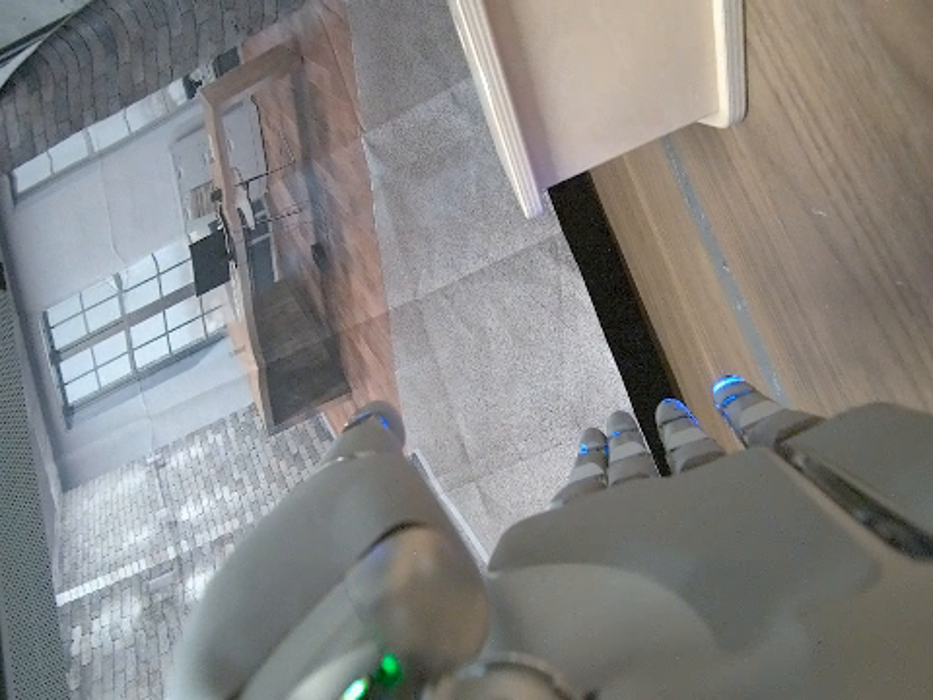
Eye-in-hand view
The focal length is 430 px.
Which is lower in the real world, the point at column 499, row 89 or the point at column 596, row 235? The point at column 596, row 235 is lower.
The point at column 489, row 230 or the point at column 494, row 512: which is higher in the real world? The point at column 494, row 512 is higher.
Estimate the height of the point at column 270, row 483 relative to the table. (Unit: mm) Its height is 504 mm.
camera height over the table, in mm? The camera is at 118 mm.
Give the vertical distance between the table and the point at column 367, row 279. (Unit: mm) It's 312 mm up.
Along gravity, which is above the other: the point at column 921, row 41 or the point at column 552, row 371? It's the point at column 552, row 371.
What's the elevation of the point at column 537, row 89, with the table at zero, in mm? It's 88 mm up.
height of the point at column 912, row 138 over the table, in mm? Its height is 0 mm.
